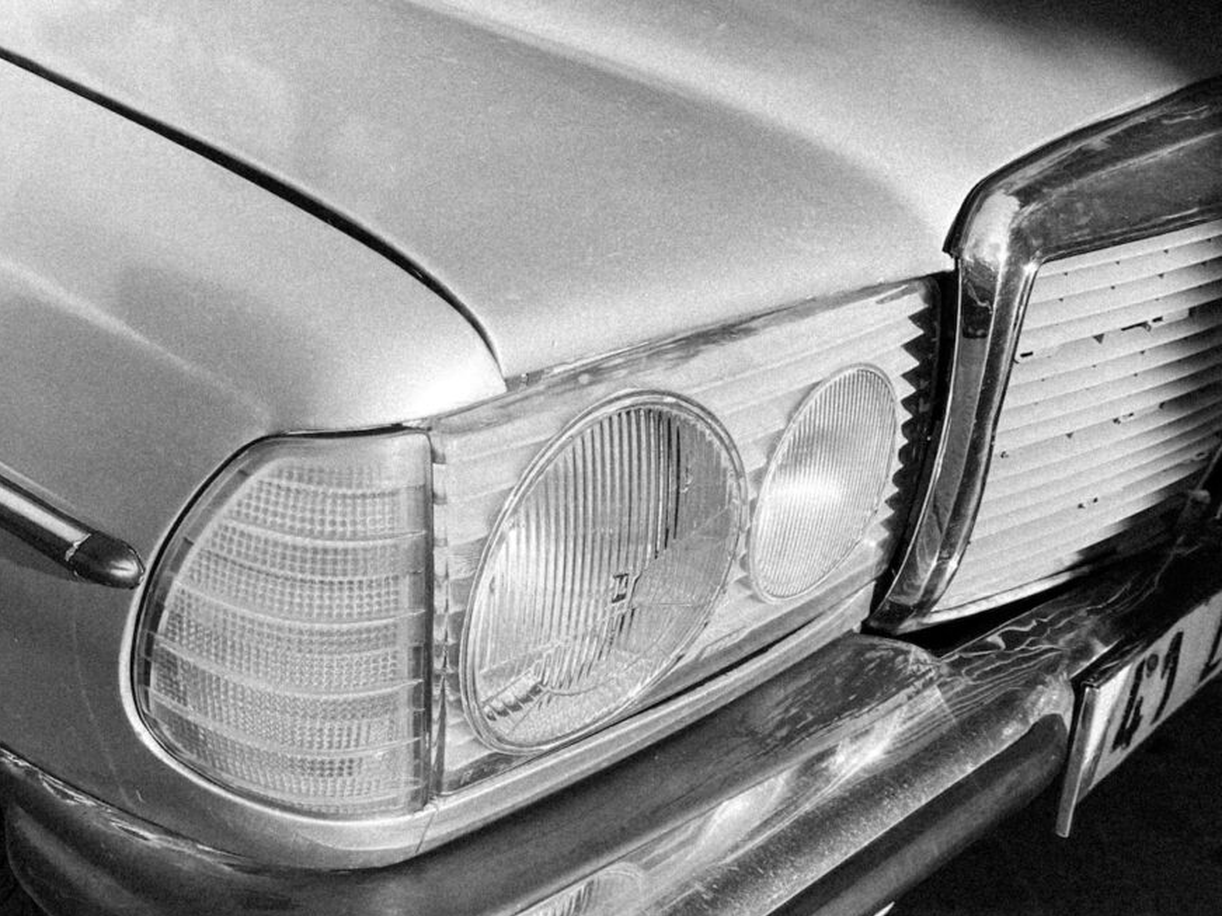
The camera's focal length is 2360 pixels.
The distance between the lens and the headlight housing is 4 feet.
From the lens, the turn signal lens seen at (299, 629) is about 4 feet away.
The surface at (775, 428) has a depth from the camera of 4 feet.
From where the picture was taken, the surface at (63, 627) is about 4 feet away.
From the viewpoint of this photo, the surface at (163, 817) is 4 feet away.
